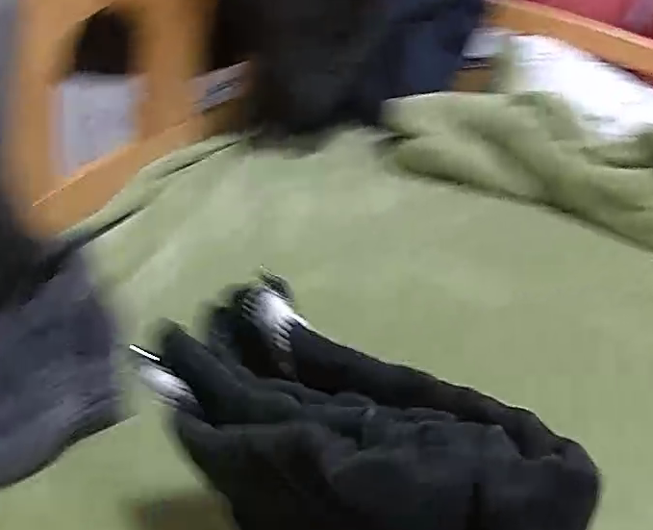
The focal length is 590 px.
Can you tell me which is farther away, the point at [520, 363] or the point at [253, 108]? -> the point at [253, 108]
Does the point at [317, 258] or the point at [421, 167] sit farther from the camera? -> the point at [421, 167]
In this picture, how far from the camera is the point at [94, 115] (cm)? A rough figure will do. -> 62 cm
does the point at [266, 128] exceed 200 cm in distance from the camera
Reply YES or NO. -> NO
How far from the point at [253, 108] is the point at [520, 363] (cm)? A rough figure will do. -> 61 cm
how far away is the point at [421, 167] from the point at [323, 257]
[cm] A rough figure will do. -> 29 cm
please estimate depth for the point at [323, 257]
[cm] A rough figure will do. -> 57 cm
